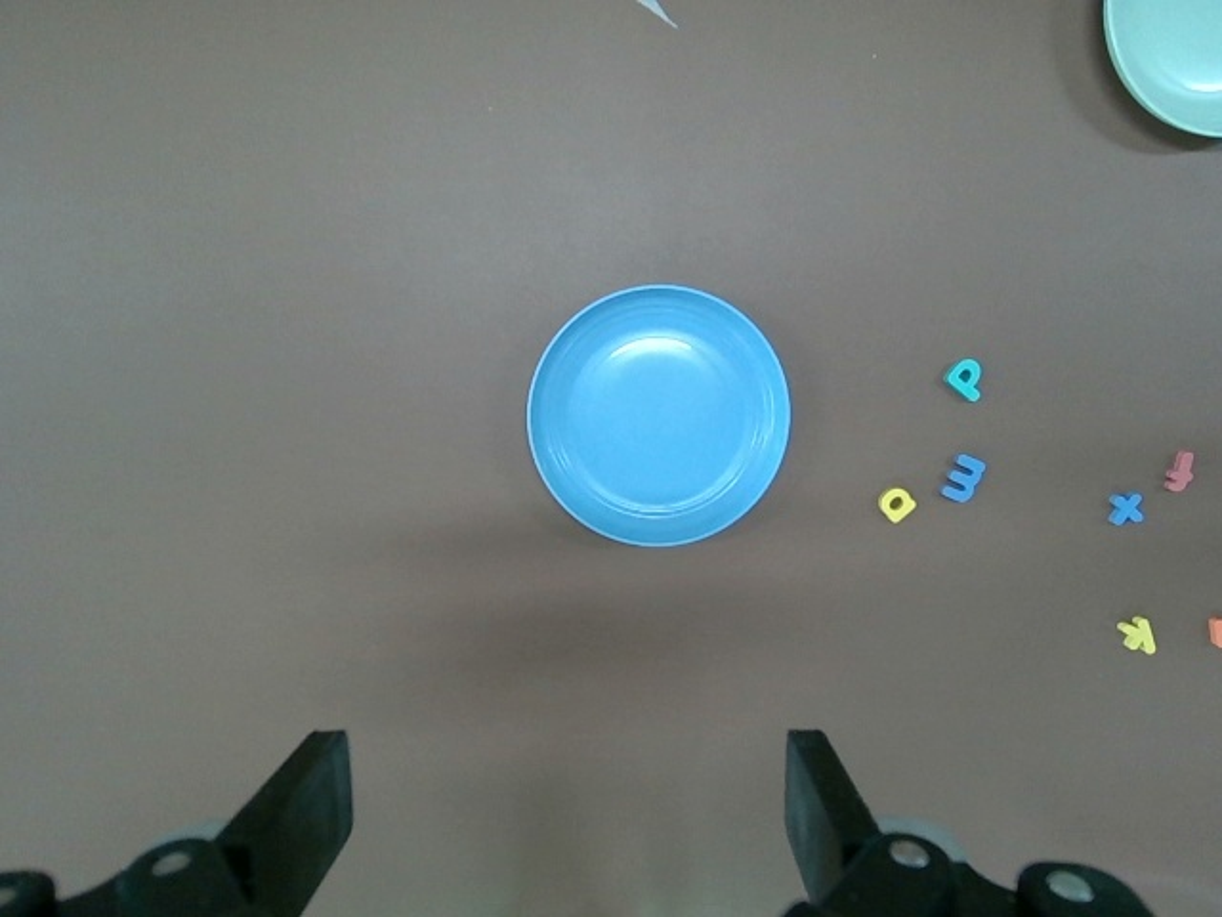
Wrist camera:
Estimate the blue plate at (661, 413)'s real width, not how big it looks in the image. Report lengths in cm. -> 19.8 cm.
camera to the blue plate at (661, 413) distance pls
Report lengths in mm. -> 573 mm.
